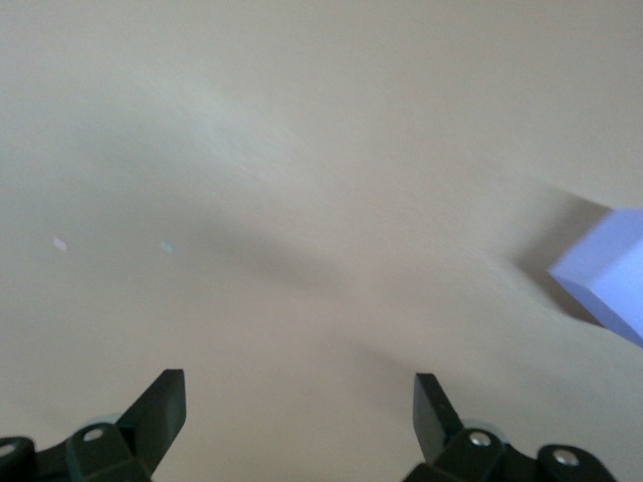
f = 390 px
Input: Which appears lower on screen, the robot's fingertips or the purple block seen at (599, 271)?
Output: the robot's fingertips
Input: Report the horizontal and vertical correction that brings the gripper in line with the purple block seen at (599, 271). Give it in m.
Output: right: 0.170m / up: 0.042m
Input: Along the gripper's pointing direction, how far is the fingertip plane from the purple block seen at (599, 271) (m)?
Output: ~0.064m
